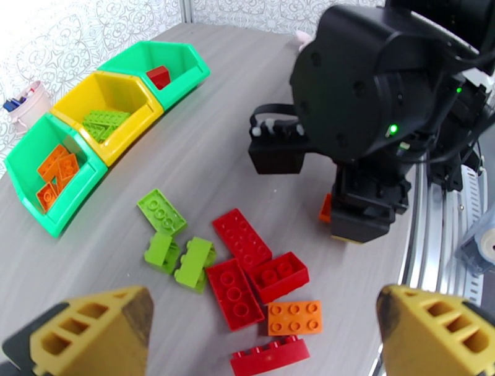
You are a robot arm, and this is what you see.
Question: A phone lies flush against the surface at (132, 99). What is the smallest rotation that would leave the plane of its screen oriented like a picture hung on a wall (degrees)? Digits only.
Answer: 1

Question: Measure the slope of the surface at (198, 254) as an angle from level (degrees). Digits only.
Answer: 1

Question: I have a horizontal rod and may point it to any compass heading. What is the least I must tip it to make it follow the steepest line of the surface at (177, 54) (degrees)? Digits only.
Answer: 88

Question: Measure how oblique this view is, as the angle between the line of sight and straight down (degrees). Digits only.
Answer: 35

